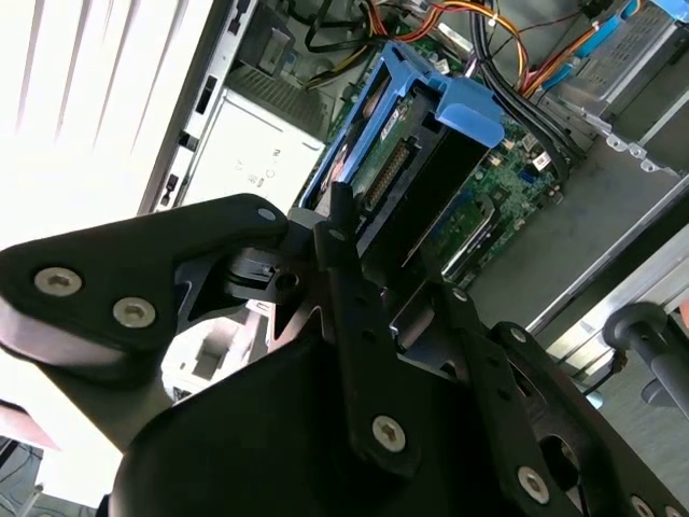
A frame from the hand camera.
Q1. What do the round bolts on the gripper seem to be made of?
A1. They seem to be made of metal.

Q2. Guess how far the spot at (x=135, y=430) is from the lens. Measure in cm. Leave out the unit.
A2. 6.4

Q3. How far apart, point to point, are the spot at (x=420, y=140) and the spot at (x=135, y=430)? Measure in cm. Leave out the unit.
A3. 10.1

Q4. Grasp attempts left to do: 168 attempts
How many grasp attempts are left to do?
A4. There are 168 attempts left to do.

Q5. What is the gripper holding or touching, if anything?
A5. Its fingers are by the blue-framed part in the open case, but it isn't clear whether they are touching or holding it.

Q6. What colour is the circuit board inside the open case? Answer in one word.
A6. Green

Q7. Taking the spot at (x=152, y=321) as the closer one, how much farther is the spot at (x=432, y=184)? Measure in cm. Leave out the unit.
A7. 5.8

